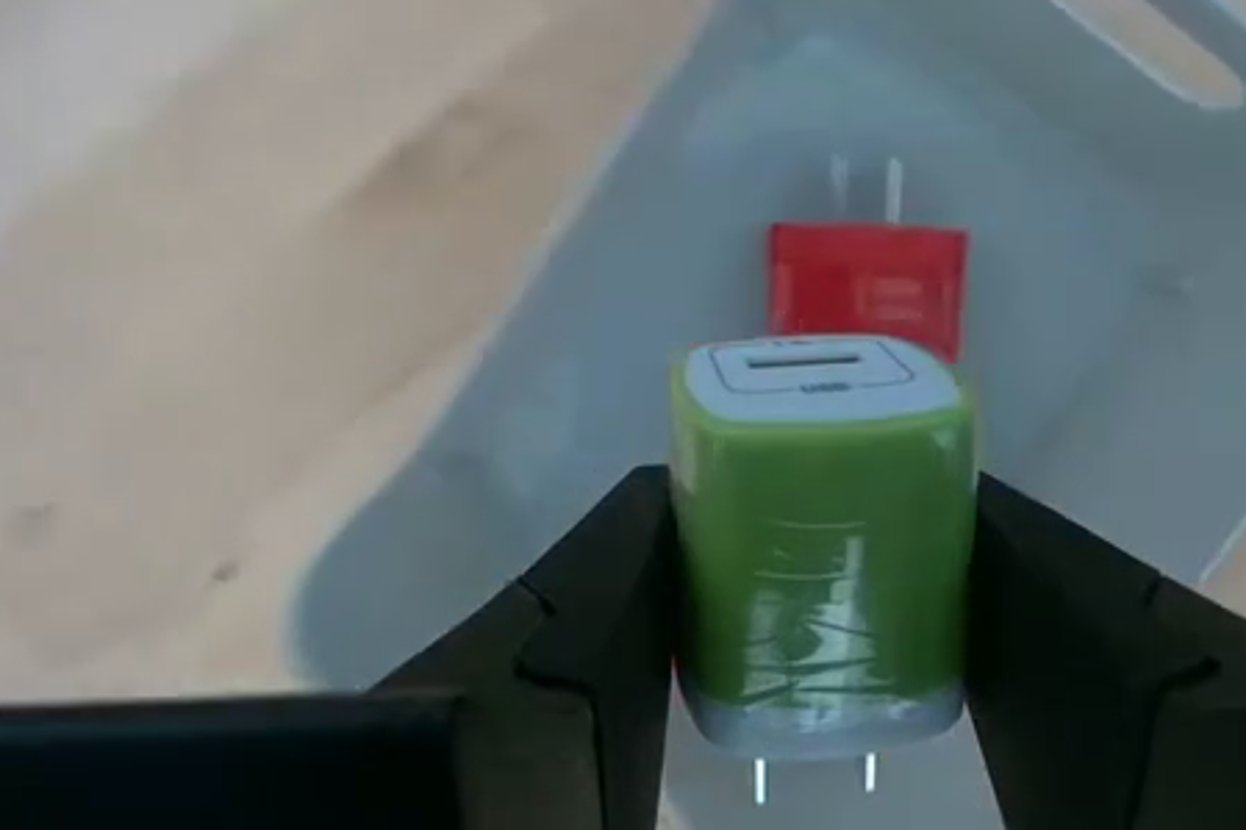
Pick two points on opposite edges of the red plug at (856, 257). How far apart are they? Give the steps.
Real span ≈ 4.6 cm
Opposite edges: (768, 251), (965, 265)
Span in pixels = √((965 - 768)² + (265 - 251)²) = 197 px
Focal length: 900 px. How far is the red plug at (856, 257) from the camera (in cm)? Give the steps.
Distance from the camera = focal length × real span / span in pixels = 900 × 4.6 / 197 = 21.0 cm
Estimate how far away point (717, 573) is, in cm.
8.5
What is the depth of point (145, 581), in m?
0.245
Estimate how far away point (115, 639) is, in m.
0.247
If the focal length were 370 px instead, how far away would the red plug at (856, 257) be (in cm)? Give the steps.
Distance from the camera = focal length × real span / span in pixels = 370 × 4.6 / 197 = 8.6 cm
